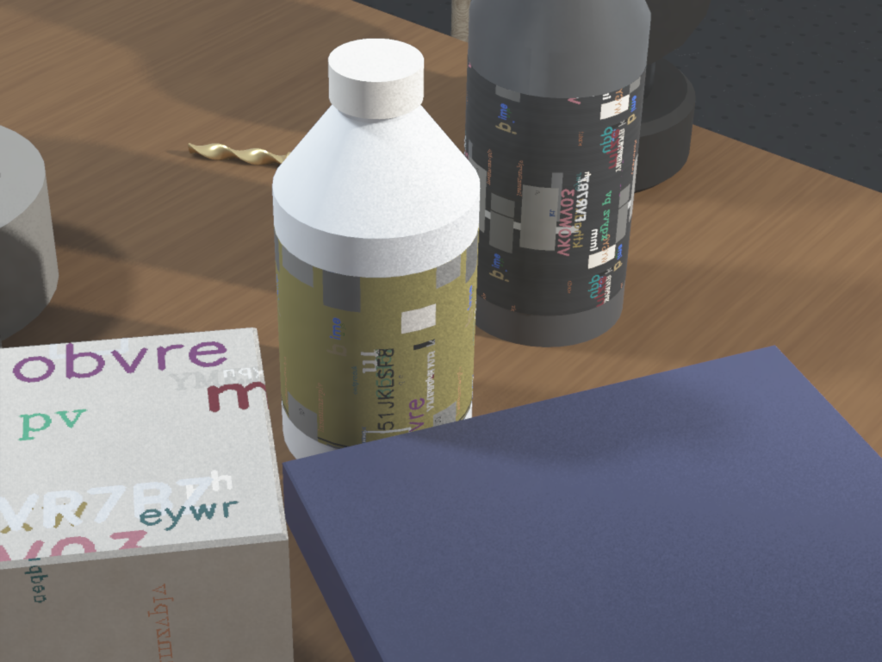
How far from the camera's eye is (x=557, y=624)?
0.514 meters

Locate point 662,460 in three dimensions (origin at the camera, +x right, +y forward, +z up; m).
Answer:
(0.074, 0.577, -0.043)

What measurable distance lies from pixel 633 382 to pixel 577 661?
13.7 cm

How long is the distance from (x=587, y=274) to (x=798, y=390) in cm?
9.5

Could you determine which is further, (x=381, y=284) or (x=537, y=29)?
(x=537, y=29)

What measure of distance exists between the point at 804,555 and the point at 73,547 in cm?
33.4

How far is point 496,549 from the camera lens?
540mm

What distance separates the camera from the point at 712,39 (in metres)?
2.951

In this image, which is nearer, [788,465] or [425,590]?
[425,590]

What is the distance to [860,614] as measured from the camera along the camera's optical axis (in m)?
0.520

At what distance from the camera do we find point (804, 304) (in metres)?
0.699

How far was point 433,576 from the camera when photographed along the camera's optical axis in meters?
0.530

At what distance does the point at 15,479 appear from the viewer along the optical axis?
0.266 m

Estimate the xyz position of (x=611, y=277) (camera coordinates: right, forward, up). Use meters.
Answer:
(0.066, 0.667, 0.020)

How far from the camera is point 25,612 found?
25.6 cm

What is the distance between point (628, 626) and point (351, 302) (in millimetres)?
136

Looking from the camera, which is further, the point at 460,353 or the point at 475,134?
the point at 475,134
